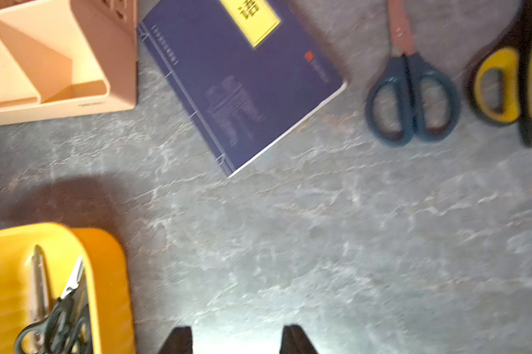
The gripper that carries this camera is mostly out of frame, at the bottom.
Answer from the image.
To bring the tool in line with the blue scissors near (410, 70), nudge it right.
The horizontal offset in the image from the tool tip to the yellow-black scissors near (521, 54) is 22 cm to the right.
The up/down move of the end effector in its own frame that lines it up with the yellow-black scissors near (521, 54) is 7 cm up.
For a straight-on approach to the dark blue book near (250, 73), shift the end effector 1 cm to the right and 5 cm up.
The hand-frame displacement from the fingertips to the yellow label near (250, 11) is 1 cm to the right, 10 cm up and 25 cm forward.
Measured along the approach axis, the fingertips are short of the dark blue book near (250, 73) by 22 cm.
Along where the gripper points, the separation between its tips and the blue scissors near (410, 70) is 19 cm.
